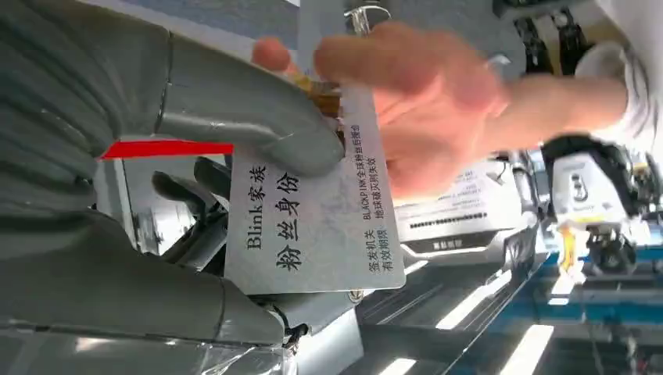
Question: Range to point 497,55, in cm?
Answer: 337 cm

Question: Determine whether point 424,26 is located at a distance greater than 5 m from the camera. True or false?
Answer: false

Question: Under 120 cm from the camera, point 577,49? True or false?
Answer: false

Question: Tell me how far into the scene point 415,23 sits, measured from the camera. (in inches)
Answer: 93 in

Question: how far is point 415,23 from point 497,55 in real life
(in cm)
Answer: 150 cm

